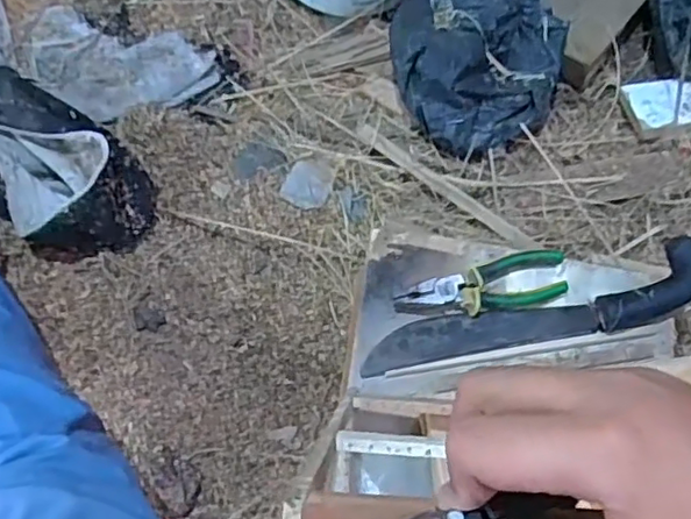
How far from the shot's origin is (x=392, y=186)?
35.90 inches

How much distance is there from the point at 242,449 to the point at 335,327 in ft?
0.606

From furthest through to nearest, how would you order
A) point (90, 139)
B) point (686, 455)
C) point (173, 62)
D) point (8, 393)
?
point (173, 62) → point (90, 139) → point (8, 393) → point (686, 455)

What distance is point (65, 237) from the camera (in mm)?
844

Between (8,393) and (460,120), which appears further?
(460,120)

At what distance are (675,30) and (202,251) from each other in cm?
70.0

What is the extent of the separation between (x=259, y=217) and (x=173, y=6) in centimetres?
41.9

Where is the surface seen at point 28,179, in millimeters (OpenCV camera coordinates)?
(-409, -102, 901)

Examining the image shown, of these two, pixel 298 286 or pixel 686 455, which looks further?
pixel 298 286

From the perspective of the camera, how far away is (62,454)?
0.599m

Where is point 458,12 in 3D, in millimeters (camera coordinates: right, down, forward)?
(154, -333, 929)

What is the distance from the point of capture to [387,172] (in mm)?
919

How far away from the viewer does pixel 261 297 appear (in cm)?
89.1

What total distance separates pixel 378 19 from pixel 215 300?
1.633 ft

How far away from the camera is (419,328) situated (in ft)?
2.086

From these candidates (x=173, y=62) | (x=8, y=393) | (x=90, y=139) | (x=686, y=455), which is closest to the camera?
(x=686, y=455)

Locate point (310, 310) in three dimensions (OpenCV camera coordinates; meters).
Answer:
(-0.045, 0.065, 0.876)

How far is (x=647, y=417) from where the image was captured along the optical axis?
0.215 m

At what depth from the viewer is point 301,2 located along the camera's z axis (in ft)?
3.534

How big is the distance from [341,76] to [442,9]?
177mm

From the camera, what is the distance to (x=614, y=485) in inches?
8.11

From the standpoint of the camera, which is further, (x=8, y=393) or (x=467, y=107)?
(x=467, y=107)

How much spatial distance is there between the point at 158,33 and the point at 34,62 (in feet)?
0.601
